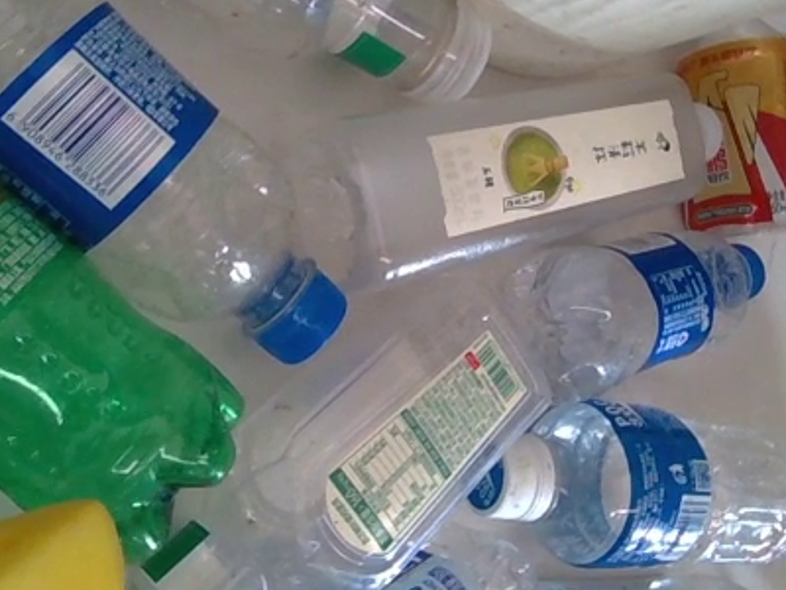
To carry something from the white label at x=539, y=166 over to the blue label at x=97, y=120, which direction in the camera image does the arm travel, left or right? left
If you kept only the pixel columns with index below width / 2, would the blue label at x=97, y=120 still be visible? yes
